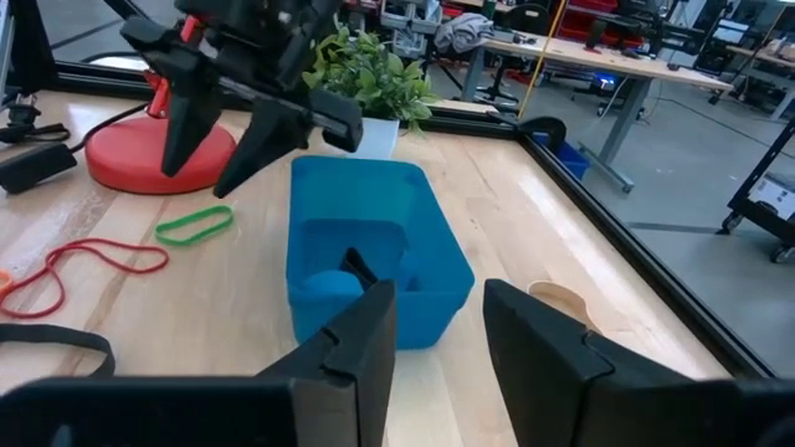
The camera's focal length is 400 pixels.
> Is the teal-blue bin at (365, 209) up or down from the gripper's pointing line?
In the end effector's frame, the vertical direction toward the teal-blue bin at (365, 209) is down.
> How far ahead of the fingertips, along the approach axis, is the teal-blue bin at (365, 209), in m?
The teal-blue bin at (365, 209): 0.306 m.
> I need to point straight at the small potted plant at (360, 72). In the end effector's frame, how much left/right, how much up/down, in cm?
Aligning the claw with the small potted plant at (360, 72) in the gripper's frame takes 5.5 cm to the left and 6.0 cm up.
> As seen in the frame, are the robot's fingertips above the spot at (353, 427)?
Yes.
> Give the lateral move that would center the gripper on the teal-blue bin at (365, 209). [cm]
Approximately 4.7 cm to the left.
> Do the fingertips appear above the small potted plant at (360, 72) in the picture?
No.
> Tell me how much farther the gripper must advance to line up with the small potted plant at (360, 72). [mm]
The small potted plant at (360, 72) is 386 mm ahead.
